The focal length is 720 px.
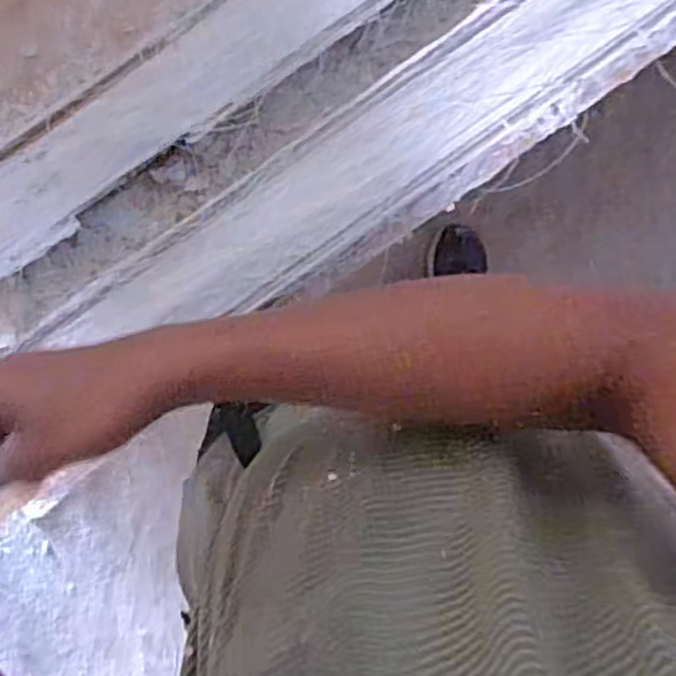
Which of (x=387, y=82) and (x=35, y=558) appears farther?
(x=35, y=558)

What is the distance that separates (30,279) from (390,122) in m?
0.357

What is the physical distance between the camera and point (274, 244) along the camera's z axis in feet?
2.029

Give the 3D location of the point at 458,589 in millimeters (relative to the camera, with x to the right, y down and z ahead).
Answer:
(42, 95, 312)

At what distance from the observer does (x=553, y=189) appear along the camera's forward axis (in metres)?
1.593

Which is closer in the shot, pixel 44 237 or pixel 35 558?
pixel 44 237

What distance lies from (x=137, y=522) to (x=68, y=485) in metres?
0.163

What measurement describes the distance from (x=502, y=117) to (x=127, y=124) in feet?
1.060

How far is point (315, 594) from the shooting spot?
33.9 centimetres

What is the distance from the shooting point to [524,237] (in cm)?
161.1

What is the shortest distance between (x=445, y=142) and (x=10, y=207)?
382 mm

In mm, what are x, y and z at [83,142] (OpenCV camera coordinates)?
(-221, -171, 583)

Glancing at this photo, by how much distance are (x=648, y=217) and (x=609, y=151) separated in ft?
0.507

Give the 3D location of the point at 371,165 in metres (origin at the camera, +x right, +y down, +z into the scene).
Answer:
(0.025, -0.151, 0.624)

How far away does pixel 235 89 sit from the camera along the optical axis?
1.964ft

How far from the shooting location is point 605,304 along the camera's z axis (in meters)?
1.660

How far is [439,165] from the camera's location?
2.112ft

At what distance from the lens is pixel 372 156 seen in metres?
0.623

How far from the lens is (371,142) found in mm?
619

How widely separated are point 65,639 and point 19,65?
126.5 cm

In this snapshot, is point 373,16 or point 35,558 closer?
point 373,16
